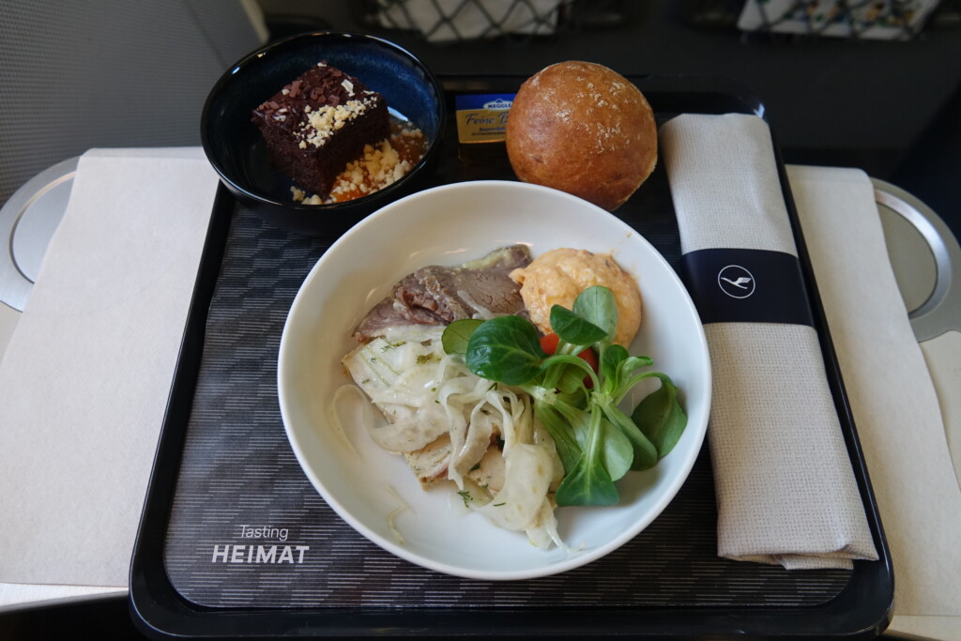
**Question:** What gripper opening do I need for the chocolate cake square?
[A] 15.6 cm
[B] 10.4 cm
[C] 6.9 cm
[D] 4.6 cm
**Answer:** D

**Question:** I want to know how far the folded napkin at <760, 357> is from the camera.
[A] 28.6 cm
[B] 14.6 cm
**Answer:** A

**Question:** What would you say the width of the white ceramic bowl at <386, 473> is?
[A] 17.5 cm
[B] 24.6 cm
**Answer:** A

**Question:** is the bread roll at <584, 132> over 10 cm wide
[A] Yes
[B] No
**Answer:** B

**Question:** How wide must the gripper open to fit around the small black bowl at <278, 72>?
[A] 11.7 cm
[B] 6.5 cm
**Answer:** A

